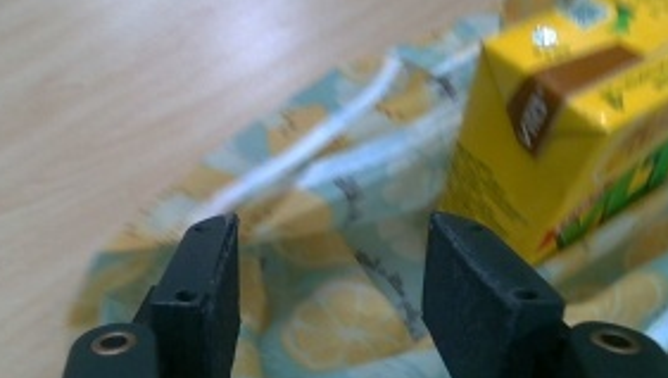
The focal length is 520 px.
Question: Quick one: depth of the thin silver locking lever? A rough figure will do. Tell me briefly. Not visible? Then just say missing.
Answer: missing

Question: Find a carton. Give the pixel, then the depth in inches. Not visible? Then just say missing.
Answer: (597, 93), 5 in

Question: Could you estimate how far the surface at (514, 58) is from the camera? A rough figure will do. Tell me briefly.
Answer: 5 in.

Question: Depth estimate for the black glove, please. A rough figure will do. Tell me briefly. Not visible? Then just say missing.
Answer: missing

